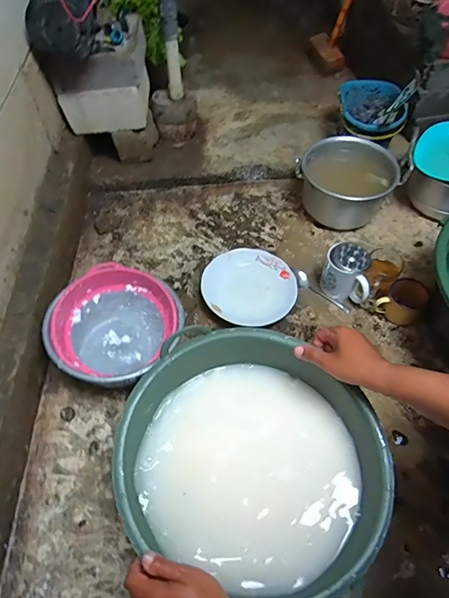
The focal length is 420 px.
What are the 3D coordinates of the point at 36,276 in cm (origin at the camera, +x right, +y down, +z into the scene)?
(-33.4, -4.0, 73.7)

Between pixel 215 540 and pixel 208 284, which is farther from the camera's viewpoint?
pixel 208 284

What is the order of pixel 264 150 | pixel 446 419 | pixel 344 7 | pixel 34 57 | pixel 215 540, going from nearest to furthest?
pixel 446 419, pixel 215 540, pixel 34 57, pixel 264 150, pixel 344 7

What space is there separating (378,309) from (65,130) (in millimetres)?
828

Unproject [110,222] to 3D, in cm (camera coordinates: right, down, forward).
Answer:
(-26.7, -18.0, 97.8)

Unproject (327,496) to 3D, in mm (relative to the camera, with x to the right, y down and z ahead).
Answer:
(143, 273, 578)

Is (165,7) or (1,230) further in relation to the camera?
(165,7)

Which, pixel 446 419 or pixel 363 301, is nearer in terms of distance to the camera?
pixel 446 419

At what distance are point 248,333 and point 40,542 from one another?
1.432ft

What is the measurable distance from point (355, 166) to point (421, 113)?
27.7cm

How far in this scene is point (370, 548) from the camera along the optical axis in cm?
51.3

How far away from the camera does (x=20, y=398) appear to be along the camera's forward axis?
65.5 cm

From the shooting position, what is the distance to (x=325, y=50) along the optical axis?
1.337m

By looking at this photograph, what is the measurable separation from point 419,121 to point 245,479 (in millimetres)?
975

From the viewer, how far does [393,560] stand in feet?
2.023

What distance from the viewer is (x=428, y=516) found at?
0.646m

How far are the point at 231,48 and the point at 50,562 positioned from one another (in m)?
1.805

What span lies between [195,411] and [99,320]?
27.7 cm

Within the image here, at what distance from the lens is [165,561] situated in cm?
48.9

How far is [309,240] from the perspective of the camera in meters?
0.987

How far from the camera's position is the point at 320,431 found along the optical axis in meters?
0.624

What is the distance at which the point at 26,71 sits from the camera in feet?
2.690

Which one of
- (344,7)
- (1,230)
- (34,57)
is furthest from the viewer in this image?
(344,7)
